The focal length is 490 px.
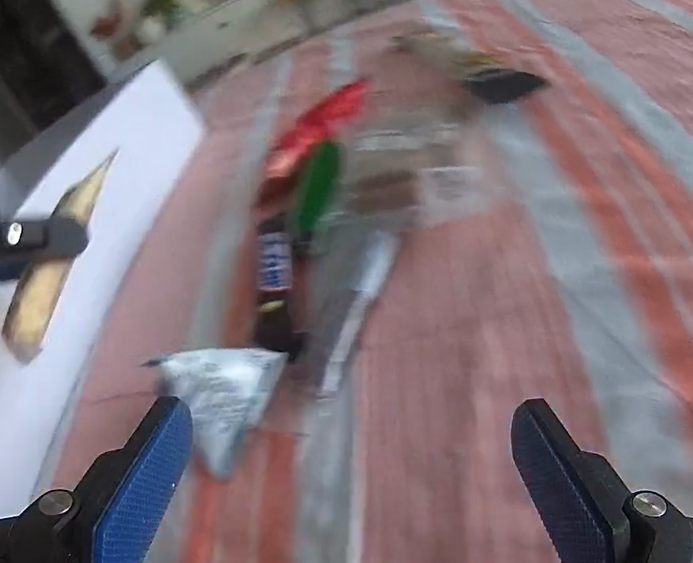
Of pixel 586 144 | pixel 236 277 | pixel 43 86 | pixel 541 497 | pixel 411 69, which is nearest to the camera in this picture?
pixel 541 497

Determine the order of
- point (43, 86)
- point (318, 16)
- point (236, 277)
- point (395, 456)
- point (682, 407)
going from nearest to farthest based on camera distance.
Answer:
point (682, 407) → point (395, 456) → point (236, 277) → point (318, 16) → point (43, 86)

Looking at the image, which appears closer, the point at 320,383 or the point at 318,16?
the point at 320,383

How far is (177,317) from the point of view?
0.280m

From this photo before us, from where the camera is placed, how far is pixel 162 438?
100 mm

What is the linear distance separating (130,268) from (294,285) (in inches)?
6.80

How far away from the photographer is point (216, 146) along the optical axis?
1.456 feet

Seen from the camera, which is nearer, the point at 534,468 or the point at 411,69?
the point at 534,468

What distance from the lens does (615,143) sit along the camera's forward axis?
221mm

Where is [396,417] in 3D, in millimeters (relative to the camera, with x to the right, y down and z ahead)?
(19, 51, 176)

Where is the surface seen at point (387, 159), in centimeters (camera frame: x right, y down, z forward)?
(2.1, -6.3, 24.6)

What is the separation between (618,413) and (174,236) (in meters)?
0.316

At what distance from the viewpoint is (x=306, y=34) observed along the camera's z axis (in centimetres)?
255.2

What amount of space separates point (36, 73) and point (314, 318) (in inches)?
140.97

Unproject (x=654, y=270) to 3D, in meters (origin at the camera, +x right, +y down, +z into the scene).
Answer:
(0.122, -0.004, 0.165)

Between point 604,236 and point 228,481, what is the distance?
0.189m

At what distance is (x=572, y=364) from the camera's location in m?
0.158

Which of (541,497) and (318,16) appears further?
(318,16)

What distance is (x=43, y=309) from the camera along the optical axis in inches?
6.79

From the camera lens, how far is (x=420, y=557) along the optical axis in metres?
0.136

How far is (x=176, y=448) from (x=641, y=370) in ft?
0.483

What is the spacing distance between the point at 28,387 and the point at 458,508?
26.6 cm

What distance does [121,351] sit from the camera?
0.281 m
